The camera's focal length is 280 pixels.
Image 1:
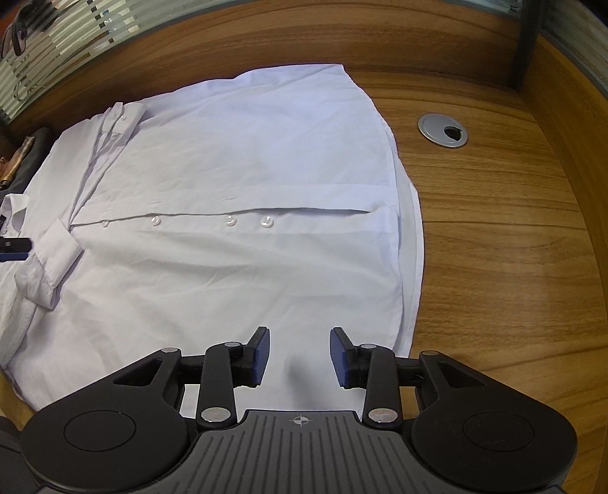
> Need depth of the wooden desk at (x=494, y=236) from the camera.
20.1 centimetres.
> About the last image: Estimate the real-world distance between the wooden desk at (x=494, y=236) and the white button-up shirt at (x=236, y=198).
23.6 centimetres.
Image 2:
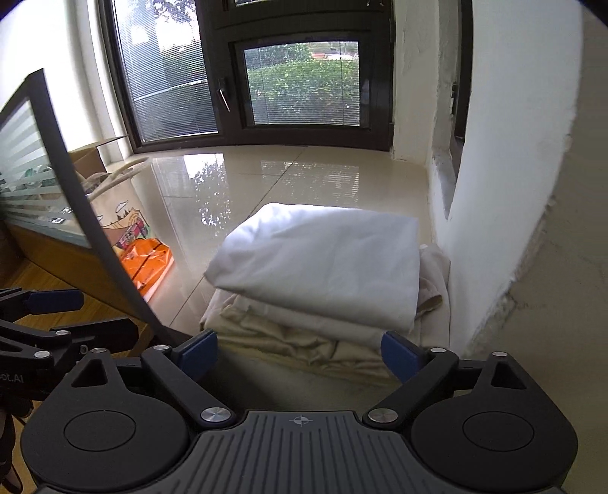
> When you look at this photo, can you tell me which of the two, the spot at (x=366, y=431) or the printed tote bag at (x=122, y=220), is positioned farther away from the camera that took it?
The printed tote bag at (x=122, y=220).
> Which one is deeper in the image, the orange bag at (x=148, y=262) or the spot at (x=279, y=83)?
The spot at (x=279, y=83).
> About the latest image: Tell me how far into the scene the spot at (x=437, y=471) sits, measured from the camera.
3.7 centimetres.
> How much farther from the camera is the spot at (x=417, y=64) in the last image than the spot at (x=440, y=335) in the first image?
45.8 centimetres.
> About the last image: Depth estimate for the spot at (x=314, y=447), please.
4.7 centimetres.
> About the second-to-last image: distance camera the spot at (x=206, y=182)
26.8 centimetres.
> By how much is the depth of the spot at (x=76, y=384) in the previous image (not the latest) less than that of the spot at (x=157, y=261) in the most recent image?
32.5 centimetres.
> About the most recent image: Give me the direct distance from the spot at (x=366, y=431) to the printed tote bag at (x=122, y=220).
60.3 centimetres.
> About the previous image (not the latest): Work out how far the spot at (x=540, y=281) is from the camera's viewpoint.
17.8 centimetres.
